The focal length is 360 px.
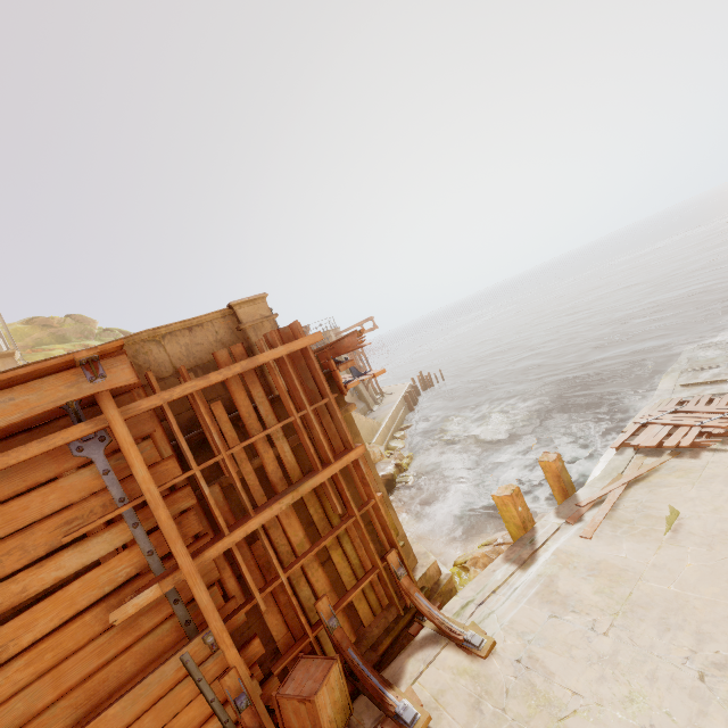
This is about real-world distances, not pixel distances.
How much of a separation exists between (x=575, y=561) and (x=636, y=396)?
14385 mm

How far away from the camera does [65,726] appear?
341cm

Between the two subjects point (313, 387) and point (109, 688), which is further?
point (313, 387)

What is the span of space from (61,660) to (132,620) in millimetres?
588

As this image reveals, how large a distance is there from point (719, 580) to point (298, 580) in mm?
5566

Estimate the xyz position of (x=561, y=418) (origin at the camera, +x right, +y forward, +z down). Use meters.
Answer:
(9.77, 18.02, 2.67)

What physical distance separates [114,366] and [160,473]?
1349mm

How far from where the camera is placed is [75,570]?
3672mm

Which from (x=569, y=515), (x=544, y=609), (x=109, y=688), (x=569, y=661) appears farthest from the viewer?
(x=569, y=515)

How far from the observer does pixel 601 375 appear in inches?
850

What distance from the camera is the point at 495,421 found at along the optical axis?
19906 millimetres

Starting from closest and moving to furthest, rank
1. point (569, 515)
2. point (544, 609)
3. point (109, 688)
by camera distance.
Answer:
point (109, 688)
point (544, 609)
point (569, 515)

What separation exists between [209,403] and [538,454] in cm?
1434

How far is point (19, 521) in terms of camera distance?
352 cm

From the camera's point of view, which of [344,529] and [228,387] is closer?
[228,387]

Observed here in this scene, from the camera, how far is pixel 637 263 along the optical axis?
6806 centimetres

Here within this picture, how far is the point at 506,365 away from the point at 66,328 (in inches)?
1514

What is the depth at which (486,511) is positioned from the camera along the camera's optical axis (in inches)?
505

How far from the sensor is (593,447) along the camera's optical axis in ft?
46.1

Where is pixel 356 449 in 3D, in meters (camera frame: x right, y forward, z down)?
(-0.11, 5.56, 1.31)

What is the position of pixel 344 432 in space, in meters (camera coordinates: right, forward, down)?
(-0.31, 5.61, 1.06)

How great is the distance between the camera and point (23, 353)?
25688 mm

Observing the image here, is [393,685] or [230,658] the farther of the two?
[393,685]
